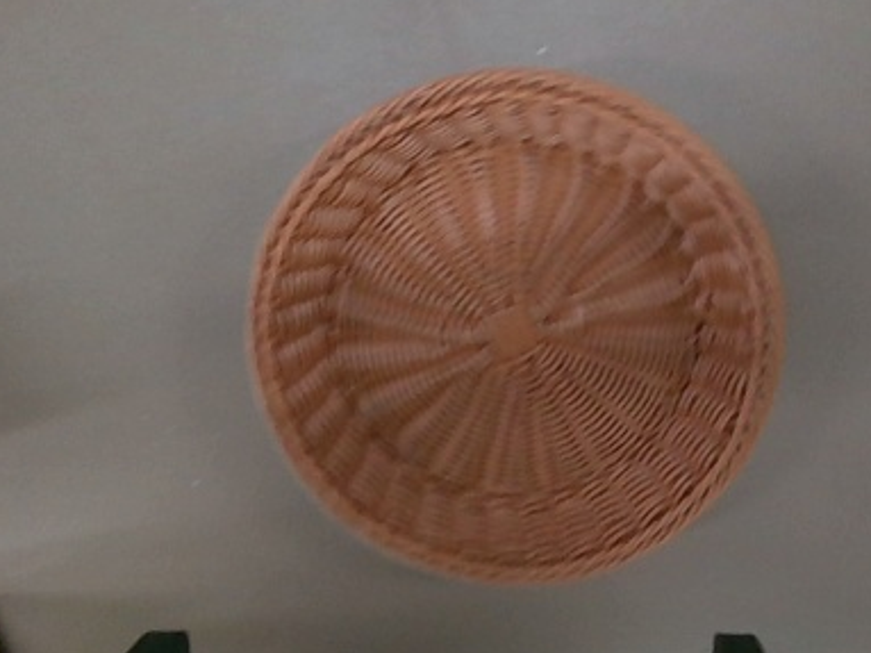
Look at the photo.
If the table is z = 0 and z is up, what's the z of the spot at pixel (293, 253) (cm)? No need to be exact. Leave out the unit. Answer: 5
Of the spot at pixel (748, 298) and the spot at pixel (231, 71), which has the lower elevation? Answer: spot at pixel (231, 71)
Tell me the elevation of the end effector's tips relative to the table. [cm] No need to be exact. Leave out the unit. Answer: 38
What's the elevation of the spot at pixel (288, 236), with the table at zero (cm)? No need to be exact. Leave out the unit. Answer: 6
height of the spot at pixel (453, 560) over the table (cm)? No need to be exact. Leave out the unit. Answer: 5
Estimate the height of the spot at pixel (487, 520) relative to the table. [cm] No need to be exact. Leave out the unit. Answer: 3
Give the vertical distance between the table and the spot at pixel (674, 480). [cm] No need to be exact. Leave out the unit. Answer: 4
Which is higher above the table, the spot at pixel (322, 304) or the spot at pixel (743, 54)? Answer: spot at pixel (322, 304)
